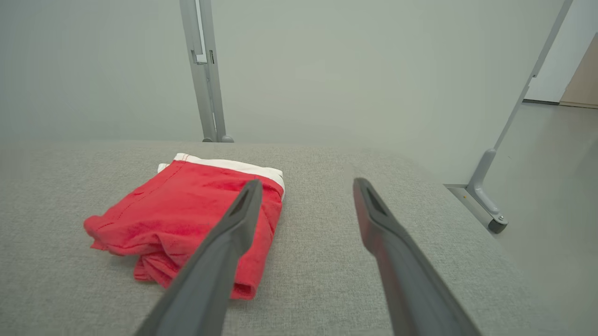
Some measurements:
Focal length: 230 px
- Depth comparison between the point at column 437, row 260 and the point at column 108, row 212: which is farther? Tell me briefly.
- The point at column 437, row 260 is farther.
- Work out how far the point at column 368, row 53 is from the camera's viewpoint. (in meters) A rough figure will do. Tell me briefly.
- Roughly 0.66 meters from the viewpoint.
- Which is farther from the spot the photo was taken from, the point at column 484, row 267 or the point at column 95, row 51? Tell me briefly.
- I'd go with the point at column 95, row 51.
- which of the point at column 50, row 298 and the point at column 489, row 303 does the camera see from farther away
Tell me briefly.
- The point at column 489, row 303 is the more distant one.
- Distance between the point at column 50, row 298 and the point at column 108, row 212 please
(in meters) A rough figure will do. Tell me briefly.
- Around 0.08 meters, point to point.
